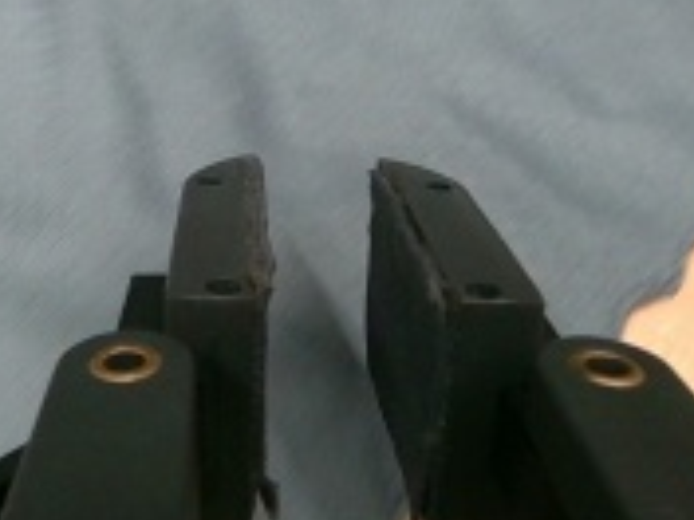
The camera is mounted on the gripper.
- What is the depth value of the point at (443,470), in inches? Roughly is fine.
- About 3 in.
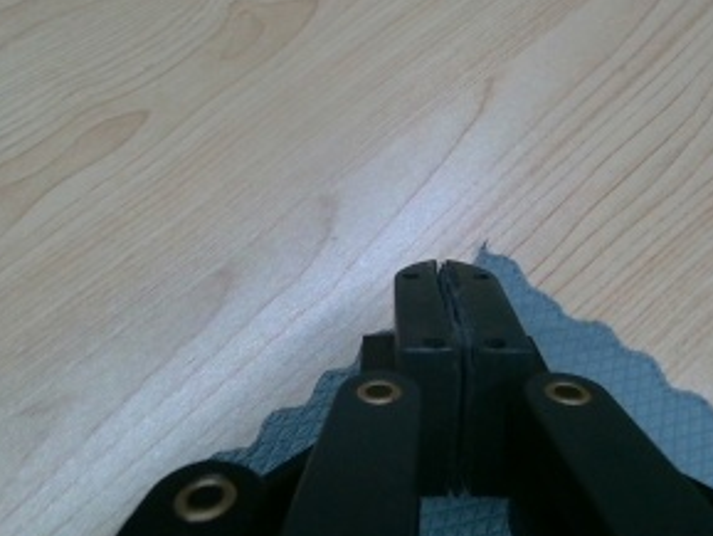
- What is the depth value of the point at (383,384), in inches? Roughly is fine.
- About 3 in.
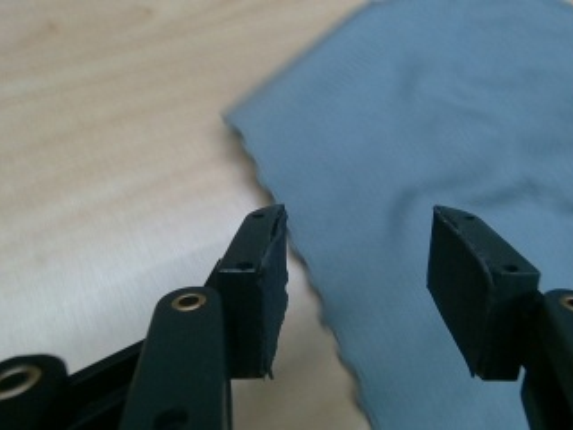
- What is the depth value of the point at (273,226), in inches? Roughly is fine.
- About 4 in.
